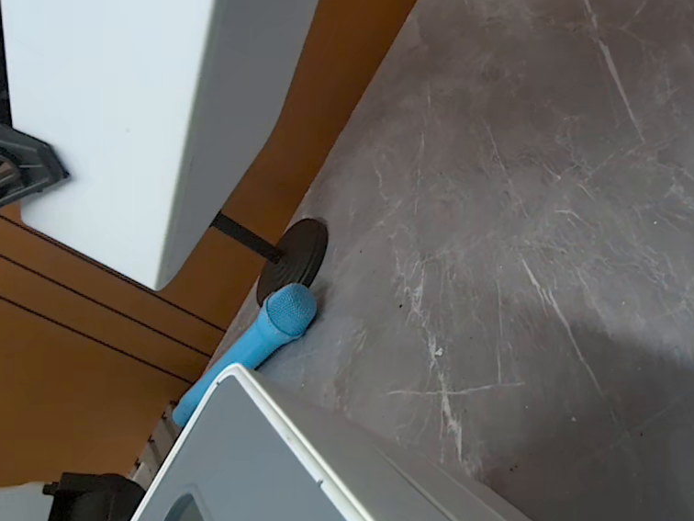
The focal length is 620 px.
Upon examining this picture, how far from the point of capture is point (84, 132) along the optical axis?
218 millimetres

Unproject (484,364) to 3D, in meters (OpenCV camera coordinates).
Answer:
(0.098, 0.066, 0.427)

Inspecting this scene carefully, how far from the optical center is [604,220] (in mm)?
395

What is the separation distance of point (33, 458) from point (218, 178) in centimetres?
68.1

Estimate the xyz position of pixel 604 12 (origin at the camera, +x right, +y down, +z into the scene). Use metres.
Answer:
(0.226, -0.202, 0.499)

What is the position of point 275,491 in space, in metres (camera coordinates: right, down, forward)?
(-0.022, 0.072, 0.222)

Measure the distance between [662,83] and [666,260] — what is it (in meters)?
0.14

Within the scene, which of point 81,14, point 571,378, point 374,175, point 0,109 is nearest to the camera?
point 81,14

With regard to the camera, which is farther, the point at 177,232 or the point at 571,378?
the point at 571,378

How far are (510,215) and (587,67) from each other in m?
0.14

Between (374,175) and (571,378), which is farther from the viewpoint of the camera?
(374,175)

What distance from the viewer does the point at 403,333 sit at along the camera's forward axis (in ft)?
1.70

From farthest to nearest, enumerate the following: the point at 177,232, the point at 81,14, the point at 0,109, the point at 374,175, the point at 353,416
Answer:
the point at 374,175 → the point at 353,416 → the point at 0,109 → the point at 177,232 → the point at 81,14

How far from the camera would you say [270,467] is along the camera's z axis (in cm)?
23.1

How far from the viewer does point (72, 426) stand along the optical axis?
81.5cm

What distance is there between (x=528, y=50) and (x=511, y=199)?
17.2 cm

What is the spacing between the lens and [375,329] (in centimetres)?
55.5

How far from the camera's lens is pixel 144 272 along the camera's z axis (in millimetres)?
265

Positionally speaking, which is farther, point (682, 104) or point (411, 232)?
point (411, 232)

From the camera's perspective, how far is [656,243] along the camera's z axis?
353 mm

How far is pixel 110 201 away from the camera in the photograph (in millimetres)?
240

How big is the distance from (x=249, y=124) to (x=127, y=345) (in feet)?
2.09

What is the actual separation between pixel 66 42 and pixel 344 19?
72.3cm
